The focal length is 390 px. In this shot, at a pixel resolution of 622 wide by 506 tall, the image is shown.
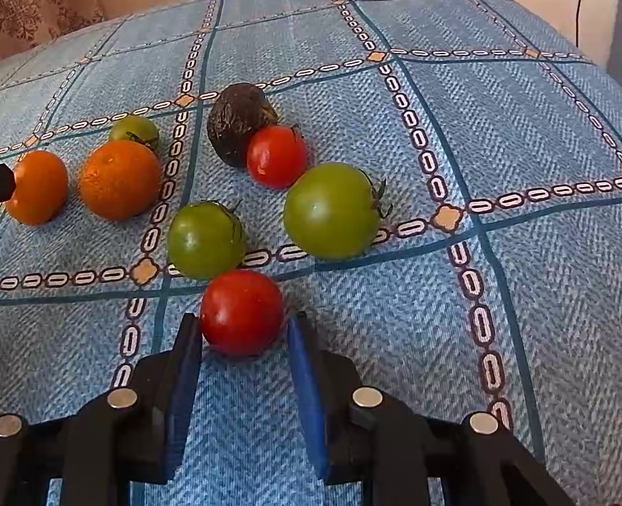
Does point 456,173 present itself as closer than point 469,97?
Yes

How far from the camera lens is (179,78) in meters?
0.243

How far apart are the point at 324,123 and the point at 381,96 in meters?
0.039

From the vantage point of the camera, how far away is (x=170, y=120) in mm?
218

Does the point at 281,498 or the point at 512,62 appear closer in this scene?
the point at 281,498

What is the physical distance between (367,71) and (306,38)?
2.83 inches

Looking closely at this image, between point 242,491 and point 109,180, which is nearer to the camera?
point 242,491

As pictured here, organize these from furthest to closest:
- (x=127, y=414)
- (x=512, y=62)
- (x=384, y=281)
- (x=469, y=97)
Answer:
(x=512, y=62) > (x=469, y=97) > (x=384, y=281) > (x=127, y=414)

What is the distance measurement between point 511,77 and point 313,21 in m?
0.166

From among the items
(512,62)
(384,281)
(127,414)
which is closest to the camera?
(127,414)

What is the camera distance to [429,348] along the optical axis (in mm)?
122

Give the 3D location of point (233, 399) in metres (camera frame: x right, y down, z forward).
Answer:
(-0.024, 0.049, 0.120)

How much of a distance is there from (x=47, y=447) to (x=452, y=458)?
0.281 ft

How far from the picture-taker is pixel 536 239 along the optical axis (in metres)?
0.136

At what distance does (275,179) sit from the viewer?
16.4 cm

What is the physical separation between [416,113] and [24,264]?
21.8 cm

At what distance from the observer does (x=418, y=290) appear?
5.28 inches

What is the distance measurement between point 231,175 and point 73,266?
8.9 cm

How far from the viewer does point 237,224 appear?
139 mm

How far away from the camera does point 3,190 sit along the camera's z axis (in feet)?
0.455

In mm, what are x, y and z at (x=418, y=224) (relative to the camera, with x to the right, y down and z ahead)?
(44, -11, 152)

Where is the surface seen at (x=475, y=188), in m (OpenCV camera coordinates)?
(0.072, -0.026, 0.157)

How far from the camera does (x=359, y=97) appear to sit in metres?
0.205
